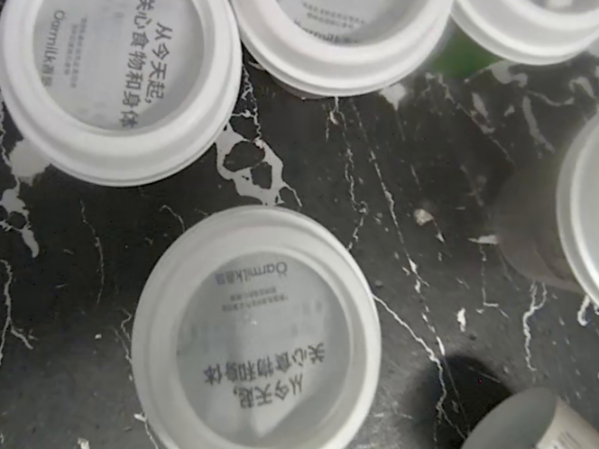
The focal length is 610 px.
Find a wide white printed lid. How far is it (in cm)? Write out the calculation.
Location: (119, 55)
Edges: (4, 99), (230, 12)
Span in pixels = √((230 - 4)² + (99 - 12)²) = 242 px
Actual span ≈ 6.6 cm
Depth = focal length · actual span / span in pixels = 610 · 6.6 / 242 = 16.6 cm
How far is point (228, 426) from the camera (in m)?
0.166
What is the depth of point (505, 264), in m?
0.257
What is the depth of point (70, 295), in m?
0.230
